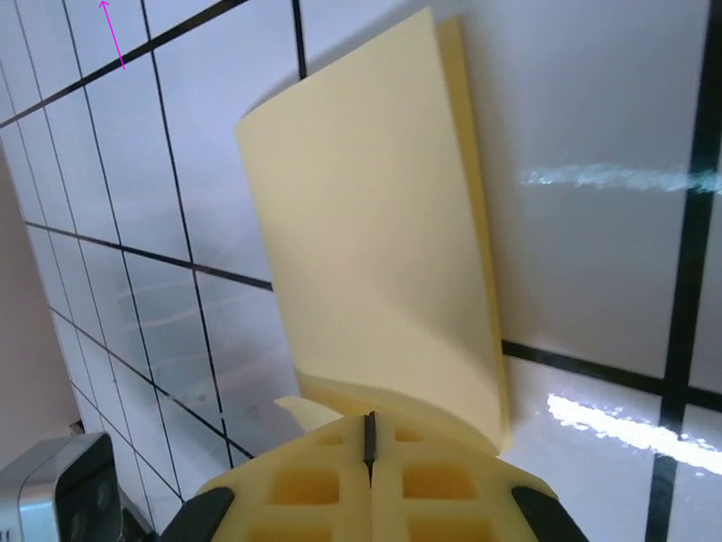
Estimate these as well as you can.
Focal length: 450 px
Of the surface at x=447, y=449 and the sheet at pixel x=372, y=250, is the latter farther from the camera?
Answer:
Yes.
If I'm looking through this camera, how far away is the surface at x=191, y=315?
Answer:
23.8 cm.
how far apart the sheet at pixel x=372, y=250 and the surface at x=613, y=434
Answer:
7.2 cm.
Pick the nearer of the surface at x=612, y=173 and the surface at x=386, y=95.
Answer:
The surface at x=612, y=173.
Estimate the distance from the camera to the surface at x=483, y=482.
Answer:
6.5 cm.
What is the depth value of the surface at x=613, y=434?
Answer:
9.6 cm.
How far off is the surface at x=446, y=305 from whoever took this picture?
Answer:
11.2 cm.
